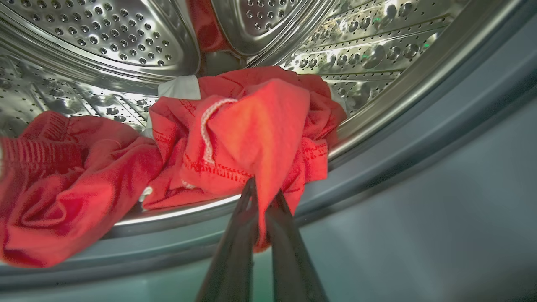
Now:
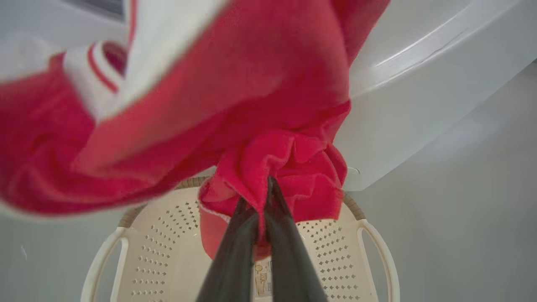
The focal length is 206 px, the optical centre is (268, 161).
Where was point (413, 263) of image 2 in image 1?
out of view
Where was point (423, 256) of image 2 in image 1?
out of view
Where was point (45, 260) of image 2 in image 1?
out of view
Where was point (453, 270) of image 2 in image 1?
out of view
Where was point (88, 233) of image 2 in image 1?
out of view
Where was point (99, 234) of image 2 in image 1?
out of view
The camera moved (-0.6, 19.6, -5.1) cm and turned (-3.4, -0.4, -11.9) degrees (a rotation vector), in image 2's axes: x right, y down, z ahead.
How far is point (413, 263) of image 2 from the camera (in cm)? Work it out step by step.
Same point in image 1: out of view, so can't triangulate
Estimated depth ≈ 42.3 cm
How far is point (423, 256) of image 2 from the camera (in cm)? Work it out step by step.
Same point in image 1: out of view, so can't triangulate
Estimated depth ≈ 43.6 cm
